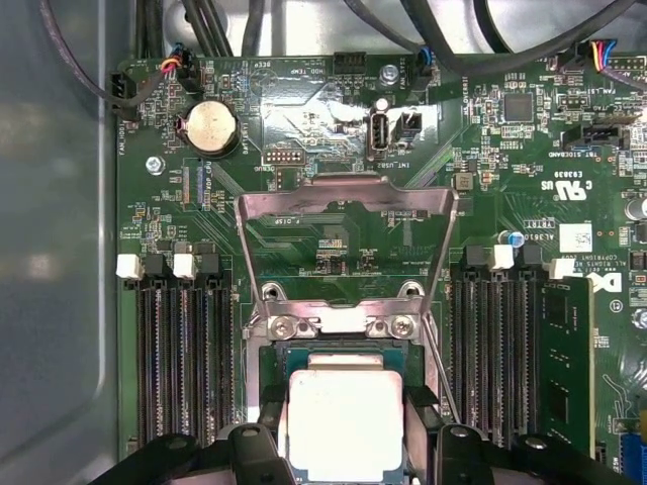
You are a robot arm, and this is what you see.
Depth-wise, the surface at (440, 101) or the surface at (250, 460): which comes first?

The surface at (250, 460)

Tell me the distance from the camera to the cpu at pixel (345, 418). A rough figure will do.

Around 15 centimeters

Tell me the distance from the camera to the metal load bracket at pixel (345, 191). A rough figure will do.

Around 16 centimeters

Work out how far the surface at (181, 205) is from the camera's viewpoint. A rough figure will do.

Around 16 centimeters

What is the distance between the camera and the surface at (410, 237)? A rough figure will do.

Around 16 centimeters

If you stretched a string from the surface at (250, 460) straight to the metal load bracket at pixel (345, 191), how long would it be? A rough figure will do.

Around 10 centimeters

